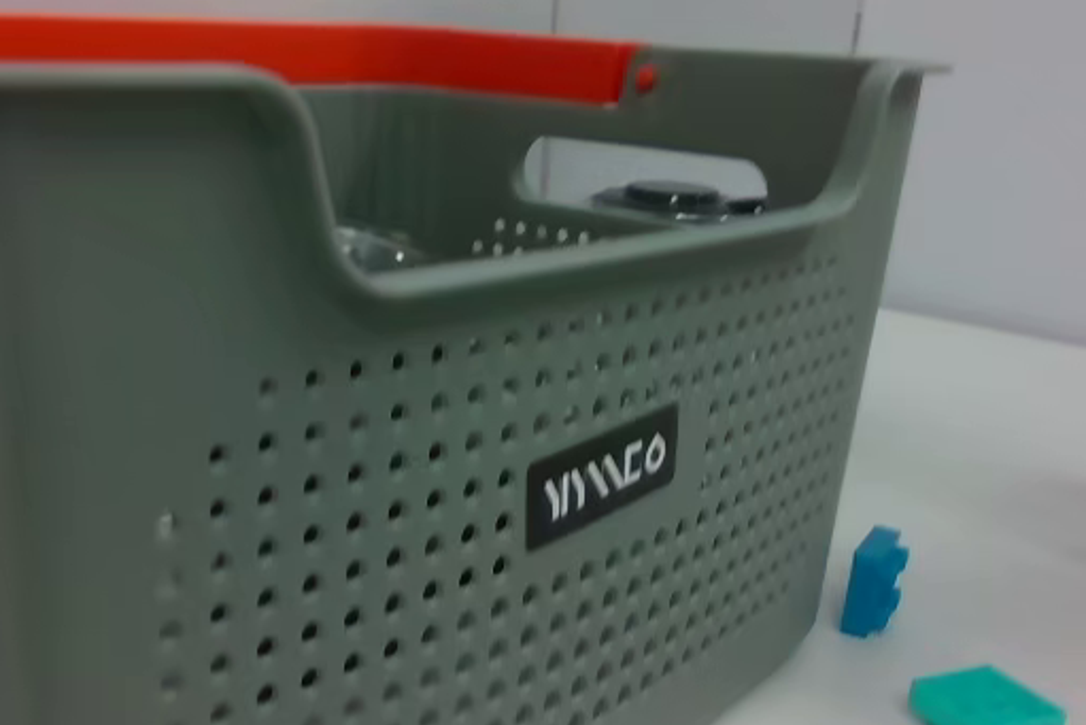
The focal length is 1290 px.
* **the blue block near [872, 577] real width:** 1.9 centimeters
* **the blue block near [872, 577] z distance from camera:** 45.0 centimeters
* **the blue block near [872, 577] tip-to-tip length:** 4.0 centimeters
